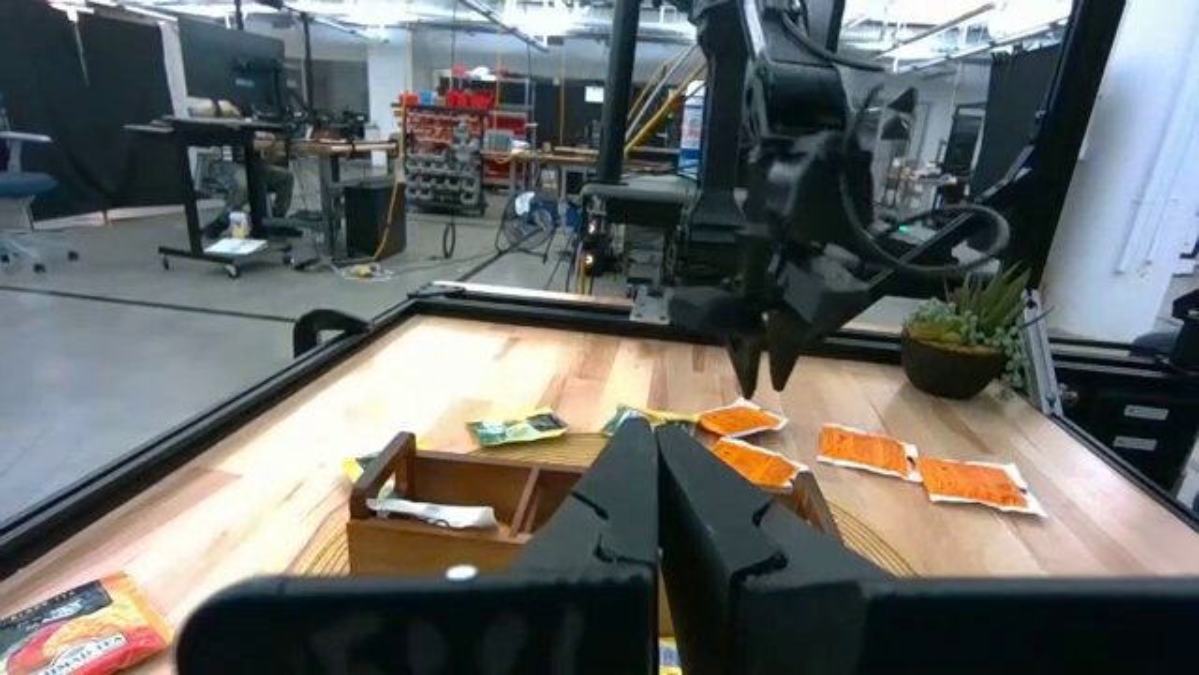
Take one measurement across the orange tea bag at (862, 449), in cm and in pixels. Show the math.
Physical size ~ 8.5 cm
Endpoints: (821, 441), (915, 461)
Apparent size = sqrt((915 - 821)**2 + (461 - 441)**2) = 96 px
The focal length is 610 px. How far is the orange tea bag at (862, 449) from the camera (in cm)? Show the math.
Depth = focal length * physical size / apparent size = 610 * 8.5 / 96 = 54.0 cm
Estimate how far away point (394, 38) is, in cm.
430.9
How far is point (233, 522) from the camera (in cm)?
41.1
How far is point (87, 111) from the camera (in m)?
3.73
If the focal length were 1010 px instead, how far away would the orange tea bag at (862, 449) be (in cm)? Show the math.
Depth = focal length * physical size / apparent size = 1010 * 8.5 / 96 = 89.4 cm
